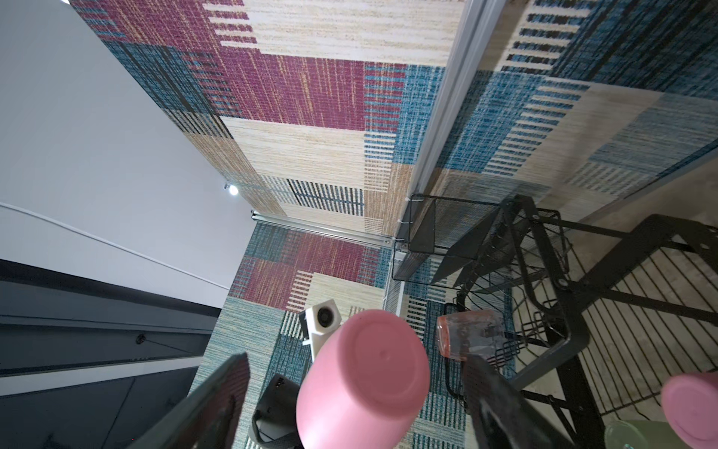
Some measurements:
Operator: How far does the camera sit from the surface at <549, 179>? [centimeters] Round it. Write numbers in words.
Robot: Fifty centimetres.
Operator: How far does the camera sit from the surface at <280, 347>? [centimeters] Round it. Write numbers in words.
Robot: Eighty-two centimetres.
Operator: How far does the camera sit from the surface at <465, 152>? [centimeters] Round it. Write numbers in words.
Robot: Forty-nine centimetres.
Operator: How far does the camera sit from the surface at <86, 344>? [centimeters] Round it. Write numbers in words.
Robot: One hundred eighty-four centimetres.
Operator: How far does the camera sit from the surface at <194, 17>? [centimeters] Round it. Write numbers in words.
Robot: Thirty-five centimetres.
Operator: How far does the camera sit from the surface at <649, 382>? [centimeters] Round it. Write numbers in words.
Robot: Thirty-seven centimetres.
